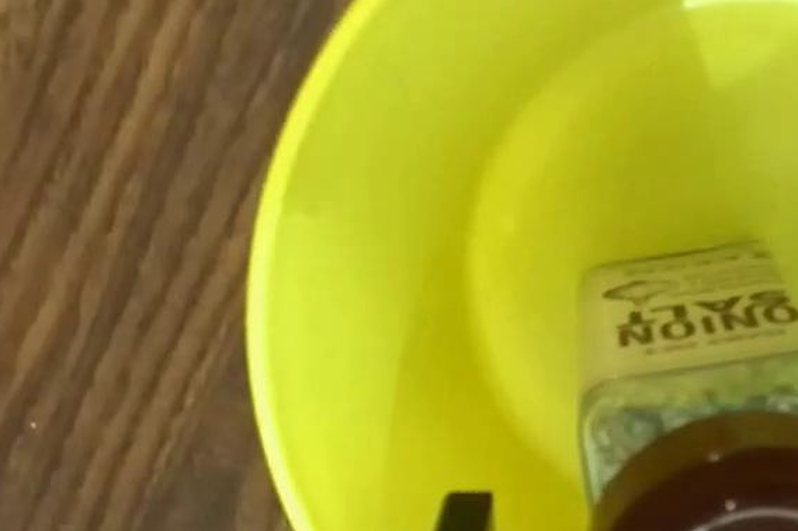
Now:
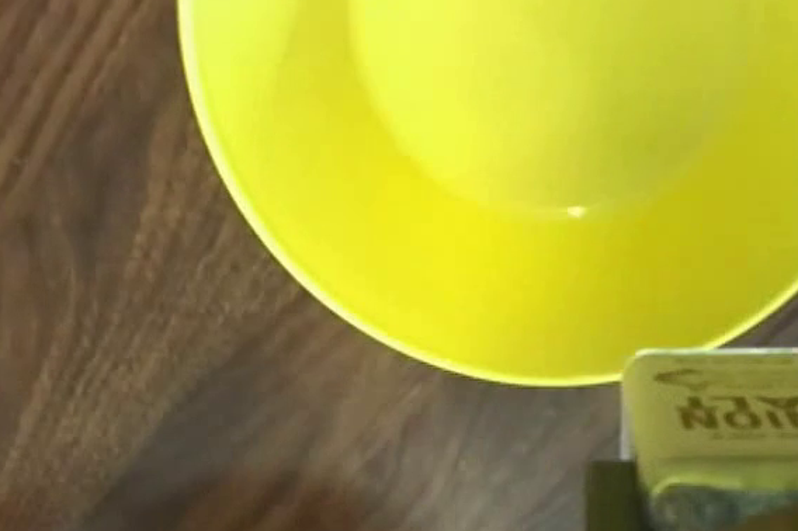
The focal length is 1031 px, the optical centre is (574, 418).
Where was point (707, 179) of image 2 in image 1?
out of view
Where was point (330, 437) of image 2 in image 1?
out of view
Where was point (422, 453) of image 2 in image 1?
out of view
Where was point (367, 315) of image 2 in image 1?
out of view
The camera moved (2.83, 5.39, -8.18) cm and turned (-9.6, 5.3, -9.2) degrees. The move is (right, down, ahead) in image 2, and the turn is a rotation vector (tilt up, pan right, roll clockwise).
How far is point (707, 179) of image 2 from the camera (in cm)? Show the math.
Match in image 1: out of view, so can't triangulate
Depth by eye ≈ 31.9 cm
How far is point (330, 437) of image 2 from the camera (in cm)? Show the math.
Match in image 1: out of view, so can't triangulate
Depth by eye ≈ 38.5 cm
